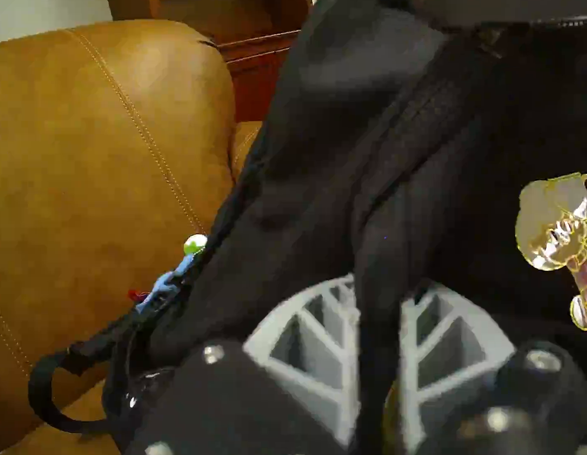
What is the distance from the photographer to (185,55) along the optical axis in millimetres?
731

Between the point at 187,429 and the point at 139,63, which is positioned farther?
the point at 139,63

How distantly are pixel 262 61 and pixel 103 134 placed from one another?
3.945ft

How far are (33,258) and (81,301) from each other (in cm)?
7.6

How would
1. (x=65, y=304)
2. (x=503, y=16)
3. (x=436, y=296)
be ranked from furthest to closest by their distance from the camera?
(x=65, y=304) → (x=436, y=296) → (x=503, y=16)

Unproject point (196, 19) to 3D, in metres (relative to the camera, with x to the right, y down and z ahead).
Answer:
(-0.480, -0.953, 1.833)

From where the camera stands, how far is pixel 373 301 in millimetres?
97

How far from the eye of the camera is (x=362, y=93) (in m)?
0.12

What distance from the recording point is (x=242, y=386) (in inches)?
2.93

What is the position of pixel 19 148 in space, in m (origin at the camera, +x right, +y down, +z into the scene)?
(-0.356, -0.094, 0.524)

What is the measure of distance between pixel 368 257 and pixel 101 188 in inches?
21.73

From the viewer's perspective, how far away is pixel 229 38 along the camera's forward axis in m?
1.98

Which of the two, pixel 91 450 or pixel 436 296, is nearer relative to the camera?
pixel 436 296

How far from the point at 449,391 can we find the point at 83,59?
0.71 metres

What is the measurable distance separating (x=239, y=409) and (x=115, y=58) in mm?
699

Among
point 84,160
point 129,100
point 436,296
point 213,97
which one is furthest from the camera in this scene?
point 213,97

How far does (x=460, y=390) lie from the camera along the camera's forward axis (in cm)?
6.7

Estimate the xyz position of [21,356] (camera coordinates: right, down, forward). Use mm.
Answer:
(-321, 155, 484)

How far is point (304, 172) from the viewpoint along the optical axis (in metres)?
0.14

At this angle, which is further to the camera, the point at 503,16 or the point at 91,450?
the point at 91,450

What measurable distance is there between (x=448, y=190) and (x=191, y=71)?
0.72 meters

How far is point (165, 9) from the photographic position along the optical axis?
1.71 m

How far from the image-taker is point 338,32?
126 millimetres
